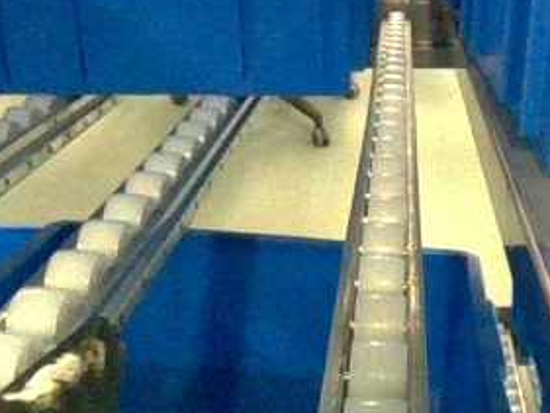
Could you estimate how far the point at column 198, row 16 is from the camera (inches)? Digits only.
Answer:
25.5
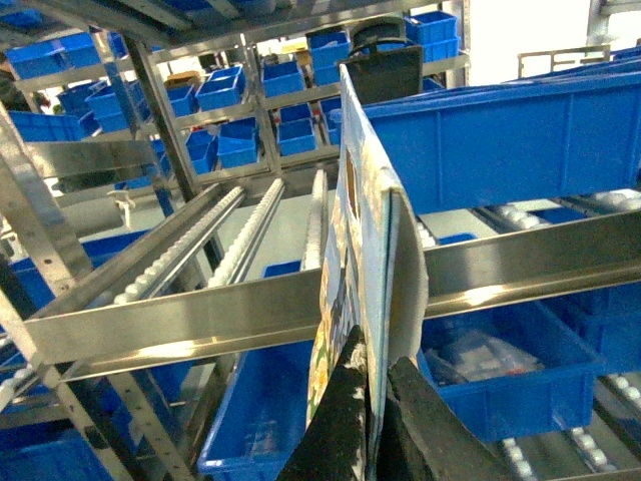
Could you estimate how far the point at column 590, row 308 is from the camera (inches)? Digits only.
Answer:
35.8
